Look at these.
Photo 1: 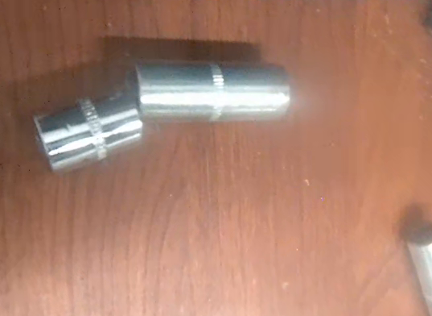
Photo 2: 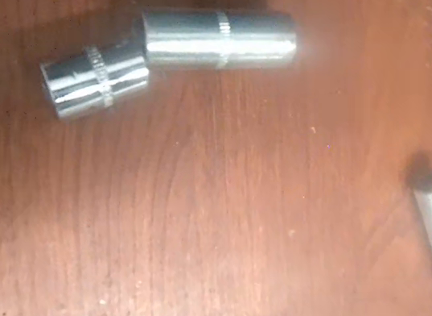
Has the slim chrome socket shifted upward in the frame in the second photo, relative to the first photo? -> Yes.
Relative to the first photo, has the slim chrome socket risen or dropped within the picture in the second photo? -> Risen.
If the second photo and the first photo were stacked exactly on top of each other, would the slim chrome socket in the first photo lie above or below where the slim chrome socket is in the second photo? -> Below.
